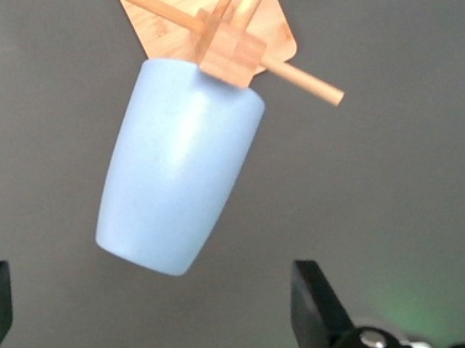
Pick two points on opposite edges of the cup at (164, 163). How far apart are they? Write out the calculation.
Physical span ≈ 6.8 cm
Endpoints: (116, 144), (231, 190)
Apparent span = √((231 − 116)² + (190 − 144)²) = 124 px
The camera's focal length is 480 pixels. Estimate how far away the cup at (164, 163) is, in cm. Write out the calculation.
Depth = focal length × physical span / apparent span = 480 × 6.8 / 124 = 26.3 cm
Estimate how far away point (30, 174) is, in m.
0.602
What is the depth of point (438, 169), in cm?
59.2
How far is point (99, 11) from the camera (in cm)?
55.6
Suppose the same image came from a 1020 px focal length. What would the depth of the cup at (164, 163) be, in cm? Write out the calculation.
Depth = focal length × physical span / apparent span = 1020 × 6.8 / 124 = 55.9 cm
